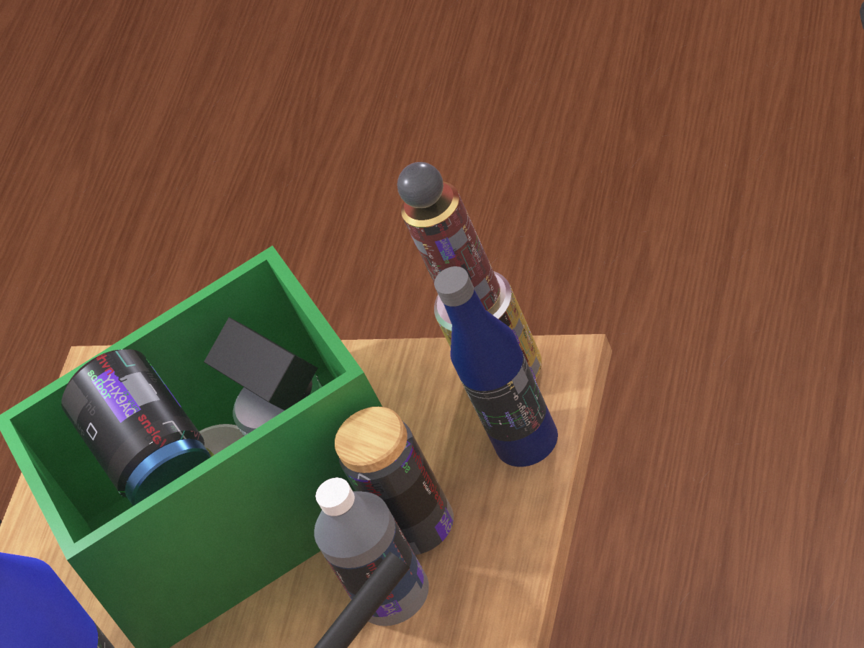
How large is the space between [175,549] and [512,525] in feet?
0.983

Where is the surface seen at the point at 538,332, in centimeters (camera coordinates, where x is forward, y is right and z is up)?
(325.6, 15.6, -1.2)

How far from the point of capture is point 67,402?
1960 millimetres

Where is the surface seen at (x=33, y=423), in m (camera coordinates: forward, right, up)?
(2.032, -0.366, -0.092)

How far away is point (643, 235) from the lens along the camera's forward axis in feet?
10.868

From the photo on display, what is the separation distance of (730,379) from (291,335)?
1121 mm

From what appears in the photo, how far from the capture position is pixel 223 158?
3.724m

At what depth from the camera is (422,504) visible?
1940 millimetres

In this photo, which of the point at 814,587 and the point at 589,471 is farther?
the point at 589,471

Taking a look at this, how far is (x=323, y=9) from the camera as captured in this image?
12.776ft

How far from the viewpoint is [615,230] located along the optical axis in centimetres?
333.7

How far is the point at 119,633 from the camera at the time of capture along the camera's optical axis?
203.9 cm

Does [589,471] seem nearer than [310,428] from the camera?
No

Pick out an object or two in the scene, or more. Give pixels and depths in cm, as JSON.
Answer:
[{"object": "jar", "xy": [132, 423], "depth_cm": 191.8}]

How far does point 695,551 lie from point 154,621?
1.117 metres

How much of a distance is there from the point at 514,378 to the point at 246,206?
1754mm

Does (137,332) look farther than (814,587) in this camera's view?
No

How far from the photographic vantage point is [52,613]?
1772 millimetres
